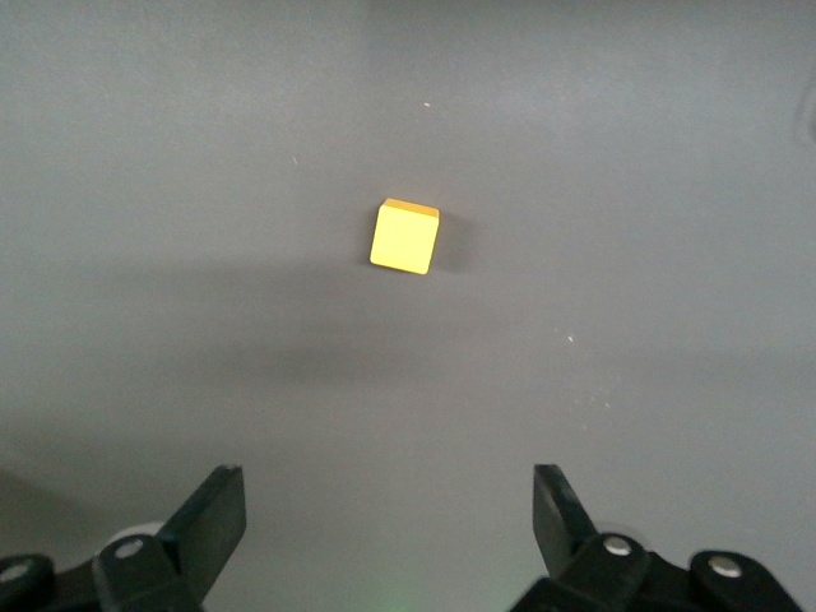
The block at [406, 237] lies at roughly 0.41 meters from the camera.
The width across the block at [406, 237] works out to 0.05 meters.
